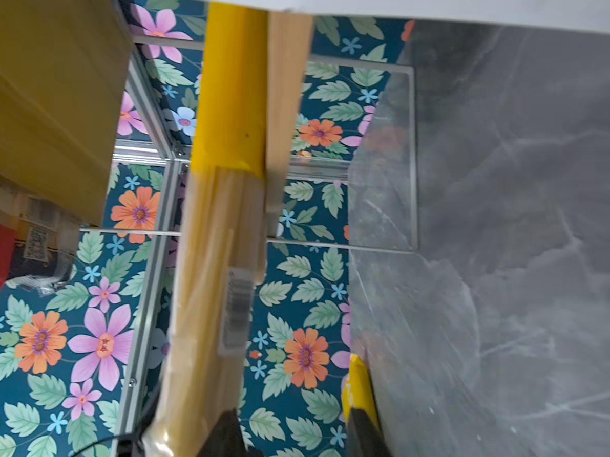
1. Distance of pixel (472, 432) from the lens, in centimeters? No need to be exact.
26 cm.
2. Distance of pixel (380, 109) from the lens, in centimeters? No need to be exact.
54 cm.
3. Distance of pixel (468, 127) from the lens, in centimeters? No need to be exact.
29 cm.
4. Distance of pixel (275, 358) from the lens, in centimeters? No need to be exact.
67 cm.
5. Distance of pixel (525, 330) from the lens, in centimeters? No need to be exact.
21 cm.
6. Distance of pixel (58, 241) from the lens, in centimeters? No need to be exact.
28 cm.
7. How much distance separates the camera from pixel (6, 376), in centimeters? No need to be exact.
The camera is 61 cm from pixel (6, 376).
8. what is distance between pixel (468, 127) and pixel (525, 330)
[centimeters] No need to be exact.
Close to 16 cm.
